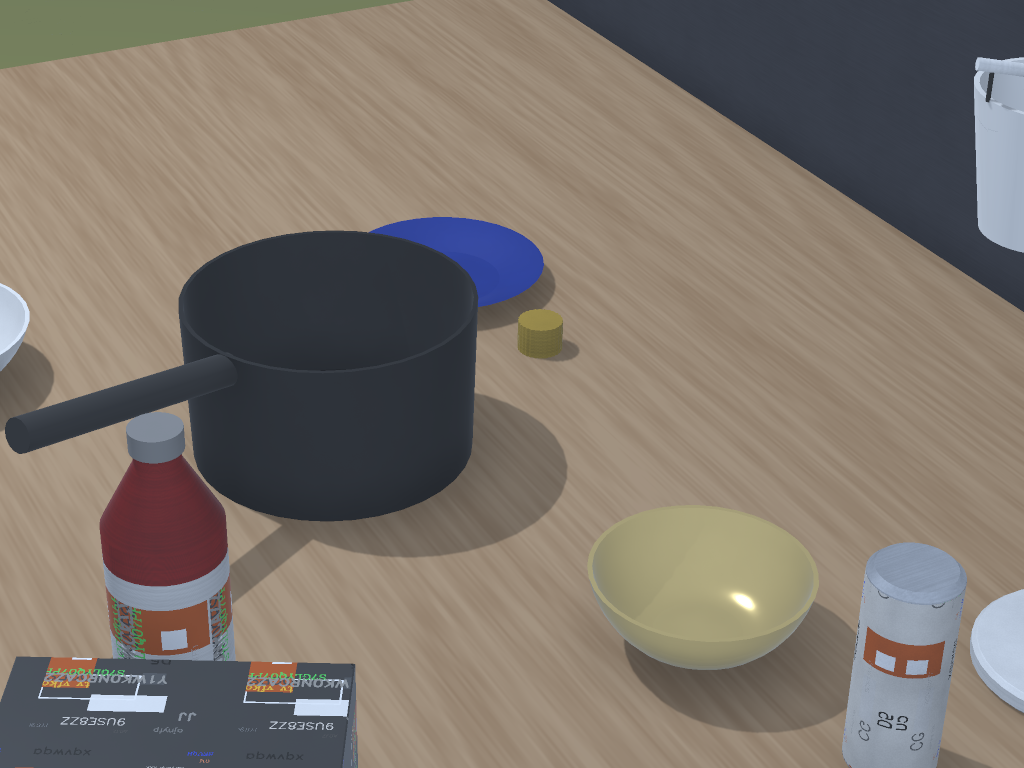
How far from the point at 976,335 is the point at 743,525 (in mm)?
390

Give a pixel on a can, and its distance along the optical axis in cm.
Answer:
[903,657], 107.4 cm

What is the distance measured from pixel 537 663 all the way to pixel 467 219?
0.56m

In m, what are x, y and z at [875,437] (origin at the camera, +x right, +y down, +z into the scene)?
(0.257, 0.038, 1.437)

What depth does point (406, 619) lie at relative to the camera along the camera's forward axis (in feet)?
4.09

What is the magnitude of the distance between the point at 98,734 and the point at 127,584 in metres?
0.10

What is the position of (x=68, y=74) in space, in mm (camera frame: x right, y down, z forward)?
(-433, -302, 1983)

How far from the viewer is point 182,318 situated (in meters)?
1.33

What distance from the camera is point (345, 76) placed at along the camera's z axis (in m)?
1.99

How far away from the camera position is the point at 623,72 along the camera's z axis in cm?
201.2

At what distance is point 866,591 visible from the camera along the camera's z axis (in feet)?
3.54

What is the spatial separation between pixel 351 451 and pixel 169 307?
0.34m

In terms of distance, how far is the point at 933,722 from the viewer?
3.616 feet

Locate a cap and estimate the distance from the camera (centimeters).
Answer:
(540,333), 151.3 centimeters

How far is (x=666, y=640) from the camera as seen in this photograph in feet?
3.81

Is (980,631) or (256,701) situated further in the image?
(980,631)

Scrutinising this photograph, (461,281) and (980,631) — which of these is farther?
(461,281)

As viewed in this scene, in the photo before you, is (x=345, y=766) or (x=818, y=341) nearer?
(x=345, y=766)

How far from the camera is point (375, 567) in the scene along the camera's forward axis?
1.29 metres
